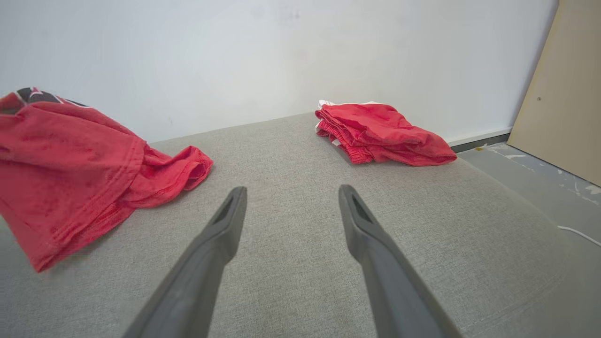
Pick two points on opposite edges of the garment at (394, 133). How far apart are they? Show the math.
Physical size ≈ 18.5 cm
Endpoints: (315, 131), (438, 135)
Size in the image = sqrt((438 - 315)^2 + (135 - 131)^2) = 123 px
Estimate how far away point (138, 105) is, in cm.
58.8
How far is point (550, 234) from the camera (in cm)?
22.6
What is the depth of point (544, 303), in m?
0.179
